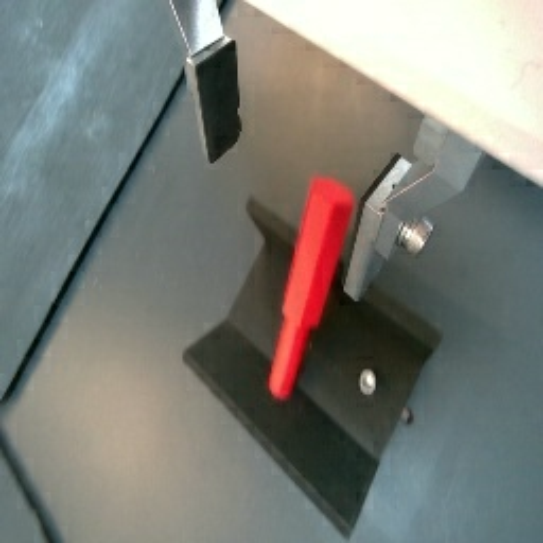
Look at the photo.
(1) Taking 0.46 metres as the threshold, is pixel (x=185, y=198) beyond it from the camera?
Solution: No.
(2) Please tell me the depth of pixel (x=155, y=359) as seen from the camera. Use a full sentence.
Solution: From the viewpoint of this photo, pixel (x=155, y=359) is 0.255 metres away.
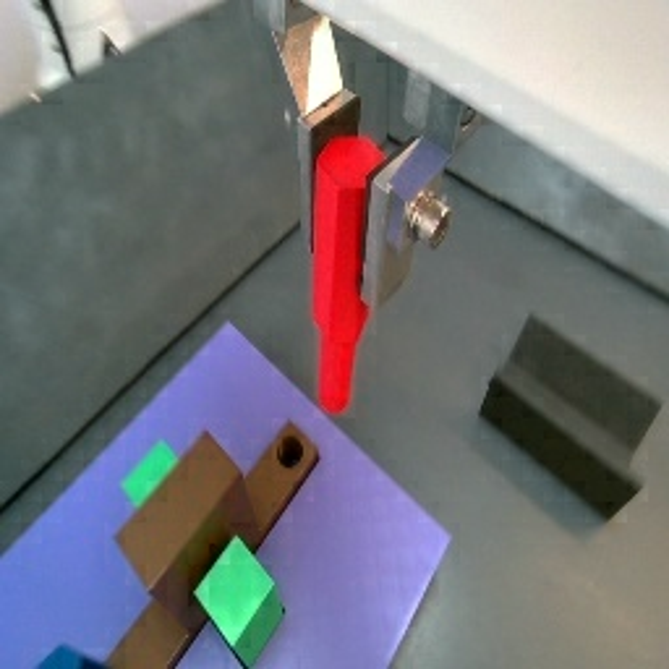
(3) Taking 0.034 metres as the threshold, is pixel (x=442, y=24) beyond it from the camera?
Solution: Yes.
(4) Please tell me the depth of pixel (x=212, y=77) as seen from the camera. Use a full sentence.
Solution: From the viewpoint of this photo, pixel (x=212, y=77) is 0.457 metres away.
